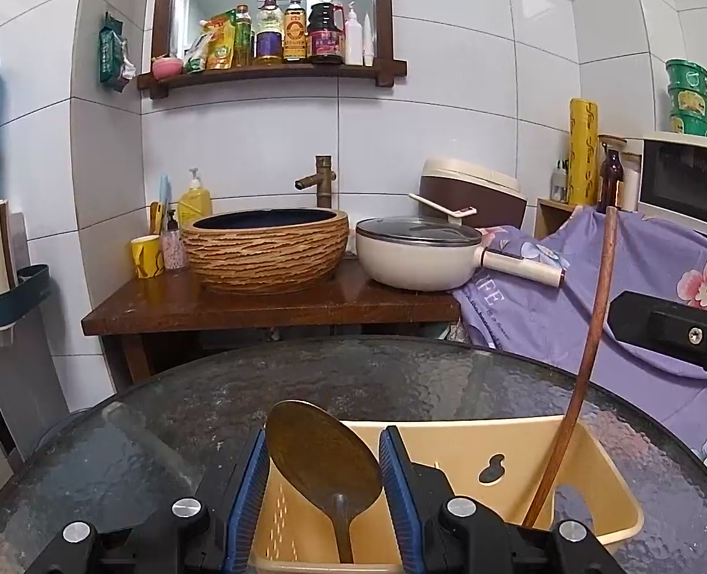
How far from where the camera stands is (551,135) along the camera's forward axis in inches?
44.78

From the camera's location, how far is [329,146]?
1065 millimetres

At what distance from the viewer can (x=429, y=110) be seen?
3.509 feet

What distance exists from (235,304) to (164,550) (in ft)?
2.29

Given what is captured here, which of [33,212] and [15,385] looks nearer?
[15,385]

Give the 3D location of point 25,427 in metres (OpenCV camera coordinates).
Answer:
(-0.721, 0.283, 0.556)

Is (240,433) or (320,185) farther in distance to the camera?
(320,185)

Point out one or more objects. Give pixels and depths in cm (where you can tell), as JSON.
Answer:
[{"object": "brass spoon", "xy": [324, 467]}, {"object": "cream plastic caddy", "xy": [599, 479], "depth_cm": 12.0}, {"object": "cream utensil holder", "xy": [612, 516], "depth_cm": 10.4}]

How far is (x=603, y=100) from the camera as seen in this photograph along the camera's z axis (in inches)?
38.75

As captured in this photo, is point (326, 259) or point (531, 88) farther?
point (531, 88)

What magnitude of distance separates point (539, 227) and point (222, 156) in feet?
3.47

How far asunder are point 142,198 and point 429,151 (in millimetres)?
876

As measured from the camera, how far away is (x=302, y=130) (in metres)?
1.04

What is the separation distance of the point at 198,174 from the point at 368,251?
600 millimetres

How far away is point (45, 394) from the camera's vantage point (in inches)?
26.16

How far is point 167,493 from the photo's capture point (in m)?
0.27

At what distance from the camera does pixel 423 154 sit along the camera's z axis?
3.641ft

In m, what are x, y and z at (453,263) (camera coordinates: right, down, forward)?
(0.198, -0.050, 0.741)
